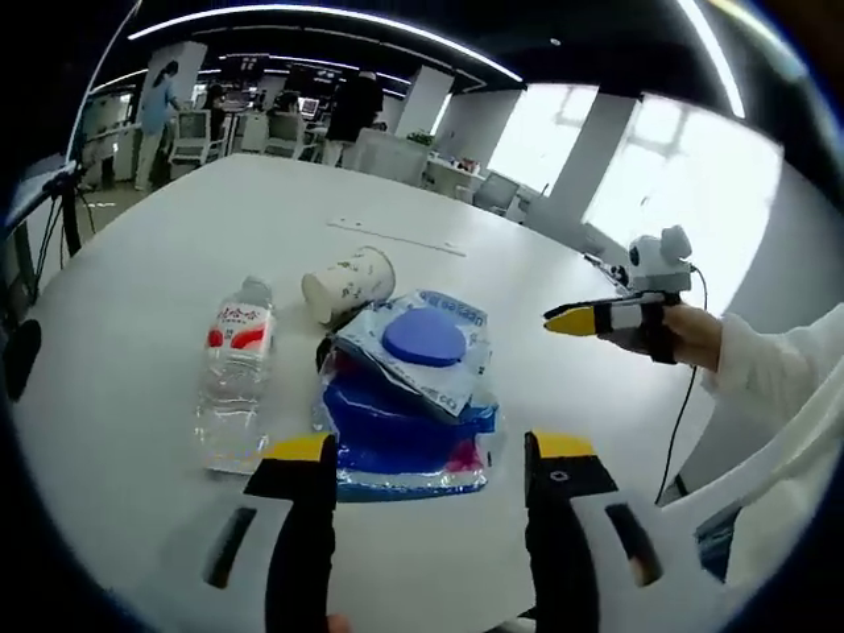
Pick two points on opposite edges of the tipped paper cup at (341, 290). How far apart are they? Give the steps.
Actual span ≈ 9.8 cm
Opposite edges: (307, 307), (392, 266)
Span in pixels = √((392 - 307)² + (307 - 266)²) = 94 px
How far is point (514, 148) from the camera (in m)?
3.70
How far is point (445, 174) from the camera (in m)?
3.55
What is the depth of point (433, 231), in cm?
64.2
